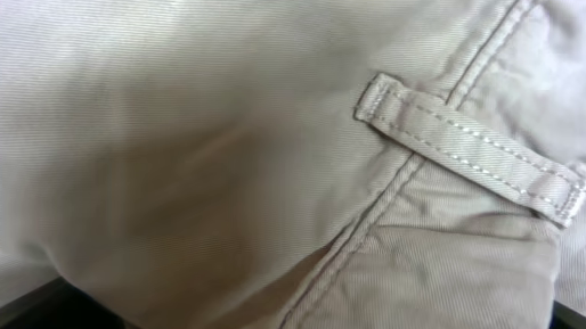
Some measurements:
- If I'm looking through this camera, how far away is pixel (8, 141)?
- about 8.6 centimetres
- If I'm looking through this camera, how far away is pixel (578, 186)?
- about 9.3 centimetres
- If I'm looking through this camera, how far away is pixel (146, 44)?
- about 8.8 centimetres
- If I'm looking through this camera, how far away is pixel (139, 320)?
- about 8.7 centimetres
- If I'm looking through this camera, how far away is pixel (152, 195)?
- about 9.1 centimetres
